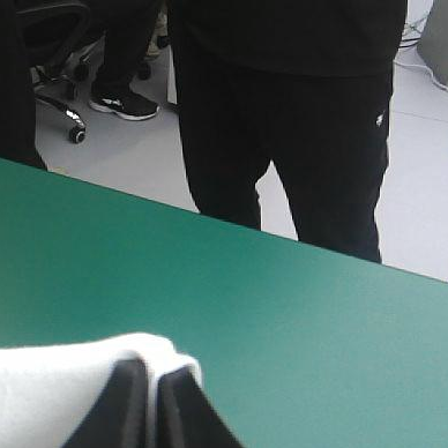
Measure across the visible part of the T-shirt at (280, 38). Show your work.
Actual size ≈ 29.4 cm
Opposite edges: (195, 38), (400, 38)
Apparent size = 400 − 195 = 205 px
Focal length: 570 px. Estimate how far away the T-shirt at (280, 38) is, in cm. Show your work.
Distance = focal length × actual size ÷ apparent size = 570 × 29.4 ÷ 205 = 81.7 cm
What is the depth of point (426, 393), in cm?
56.1
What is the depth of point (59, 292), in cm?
64.8
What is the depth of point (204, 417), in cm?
9.3
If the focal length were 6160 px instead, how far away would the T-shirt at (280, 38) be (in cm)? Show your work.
Distance = focal length × actual size ÷ apparent size = 6160 × 29.4 ÷ 205 = 883.4 cm
